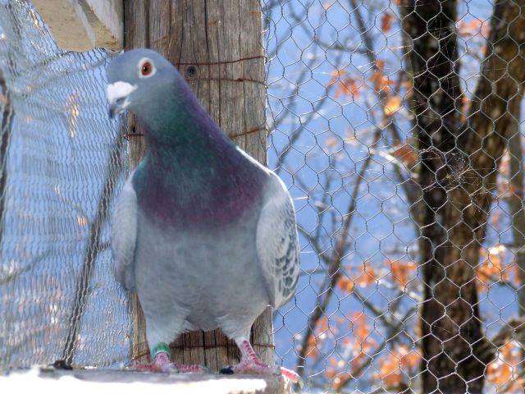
### What is the depth value of the point at (x=136, y=79)?
A) 50.9 centimeters
B) 79.9 centimeters
C) 32.5 centimeters
B)

### What's the z-distance of the pigeon at (x=197, y=219) from the camera?
A) 82.8 centimeters
B) 150.0 centimeters
C) 45.7 centimeters
A)

### Given 60 centimeters, is the point at (x=244, y=9) nearer the camera than that?
A) No
B) Yes
A)

### Estimate depth: the point at (x=151, y=331).
A) 87.2 centimeters
B) 144.8 centimeters
C) 240.3 centimeters
D) 52.5 centimeters
A)

### what is distance of the point at (x=148, y=294) to the camera
A) 56.1 centimeters
B) 131.3 centimeters
C) 85.8 centimeters
C)

